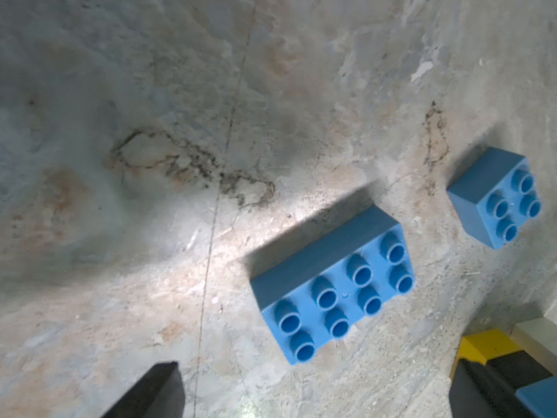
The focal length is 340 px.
**How far does the long blue brick at pixel (334,285) lie from the point of view of this shot in centimeters? No need to be exact. Number only.**
13

**How far in the gripper's pointing direction does the yellow brick at pixel (485,344) lie beyond the fingertips in centimeters? No need to be exact. Number only.**
8

**teleop check: sideways distance from claw to the yellow brick at pixel (485,344) in centimeters? No need to be exact. Number only. Use signs: + is right.**
10

